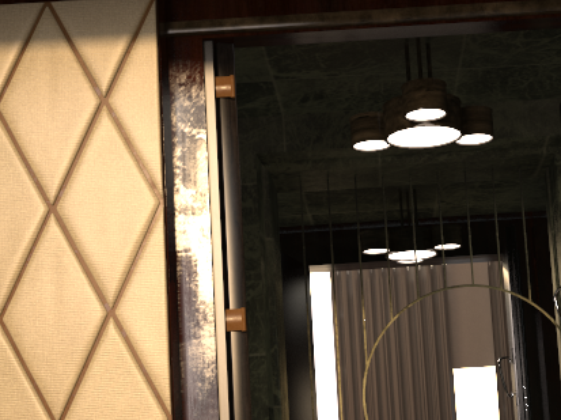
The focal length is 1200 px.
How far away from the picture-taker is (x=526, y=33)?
4.24 meters

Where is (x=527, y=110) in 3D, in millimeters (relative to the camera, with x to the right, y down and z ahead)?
(1015, -408, 4935)

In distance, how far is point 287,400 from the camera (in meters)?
5.07

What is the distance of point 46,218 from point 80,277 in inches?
7.7

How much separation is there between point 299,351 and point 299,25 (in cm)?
195

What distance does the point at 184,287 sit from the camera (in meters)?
3.39

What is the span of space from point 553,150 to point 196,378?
90.4 inches

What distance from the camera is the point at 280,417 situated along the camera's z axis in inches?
191

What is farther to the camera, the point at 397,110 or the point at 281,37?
the point at 397,110

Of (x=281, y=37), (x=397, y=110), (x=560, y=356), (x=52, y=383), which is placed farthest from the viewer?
(x=560, y=356)

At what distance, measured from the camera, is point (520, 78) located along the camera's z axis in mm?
4681

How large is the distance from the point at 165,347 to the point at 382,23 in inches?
44.1

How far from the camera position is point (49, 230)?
131 inches

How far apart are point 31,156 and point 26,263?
11.4 inches

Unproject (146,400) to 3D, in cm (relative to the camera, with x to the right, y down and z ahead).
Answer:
(-35, 50, 319)

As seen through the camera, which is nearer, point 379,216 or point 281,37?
point 281,37

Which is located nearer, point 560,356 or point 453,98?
point 453,98

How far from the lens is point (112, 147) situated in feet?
11.0

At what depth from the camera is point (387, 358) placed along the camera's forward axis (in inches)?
200

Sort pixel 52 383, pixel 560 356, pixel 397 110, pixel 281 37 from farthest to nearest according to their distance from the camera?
pixel 560 356 → pixel 397 110 → pixel 281 37 → pixel 52 383

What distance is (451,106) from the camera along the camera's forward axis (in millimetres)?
4120

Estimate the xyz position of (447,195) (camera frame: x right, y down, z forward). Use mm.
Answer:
(724, -65, 5211)

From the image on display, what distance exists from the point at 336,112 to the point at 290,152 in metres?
0.25
